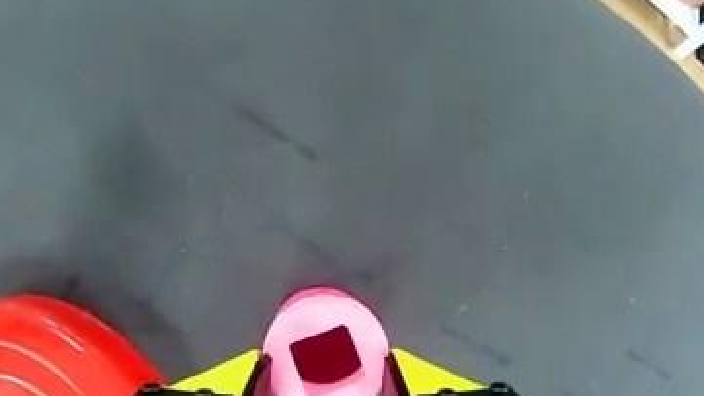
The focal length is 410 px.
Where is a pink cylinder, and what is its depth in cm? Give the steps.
Position in the image: (324, 377)
Edge pixels: (263, 342), (382, 364)
Apparent size = √((382 − 263)² + (364 − 342)²) = 121 px
Actual size ≈ 3.1 cm
Depth = focal length × actual size / apparent size = 410 × 3.1 / 121 = 10.5 cm
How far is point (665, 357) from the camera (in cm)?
15.0
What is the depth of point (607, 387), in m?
0.15
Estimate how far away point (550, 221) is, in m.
0.16
